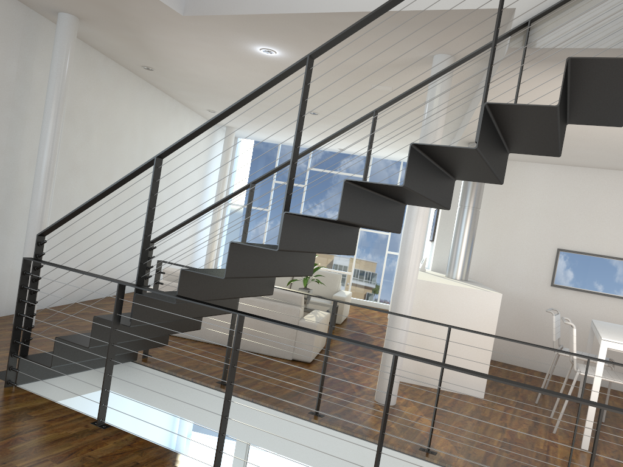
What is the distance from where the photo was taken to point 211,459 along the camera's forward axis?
8.38 metres

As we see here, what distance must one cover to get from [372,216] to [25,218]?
3.24 metres

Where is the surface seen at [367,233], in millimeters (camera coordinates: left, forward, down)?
(-922, 8840, -227)

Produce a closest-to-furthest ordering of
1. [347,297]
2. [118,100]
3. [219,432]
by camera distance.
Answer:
[219,432]
[118,100]
[347,297]

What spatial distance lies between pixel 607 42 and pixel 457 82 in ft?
5.31

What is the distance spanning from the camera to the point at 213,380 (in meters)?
3.60

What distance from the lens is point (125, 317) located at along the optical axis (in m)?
2.78

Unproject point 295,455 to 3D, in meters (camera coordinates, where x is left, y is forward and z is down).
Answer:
(0.10, 3.22, 1.24)

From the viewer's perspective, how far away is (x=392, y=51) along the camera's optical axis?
3718 mm

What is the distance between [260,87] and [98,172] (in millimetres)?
3527

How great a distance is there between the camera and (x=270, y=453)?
4272mm

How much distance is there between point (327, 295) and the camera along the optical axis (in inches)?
277

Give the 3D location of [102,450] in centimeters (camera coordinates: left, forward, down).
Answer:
(92, 236, 89)

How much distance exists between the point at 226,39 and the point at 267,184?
506 cm

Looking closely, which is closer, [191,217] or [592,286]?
[191,217]

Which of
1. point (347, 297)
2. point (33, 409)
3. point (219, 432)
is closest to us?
point (219, 432)

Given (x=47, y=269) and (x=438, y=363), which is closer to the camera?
(x=438, y=363)

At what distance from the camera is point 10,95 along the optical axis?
13.2 feet

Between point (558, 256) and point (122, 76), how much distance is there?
4.92 m

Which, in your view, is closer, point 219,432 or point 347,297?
point 219,432

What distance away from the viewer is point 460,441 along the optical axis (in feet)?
10.5

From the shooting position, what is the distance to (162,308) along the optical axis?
2.80 meters

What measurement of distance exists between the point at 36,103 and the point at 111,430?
2.95 m
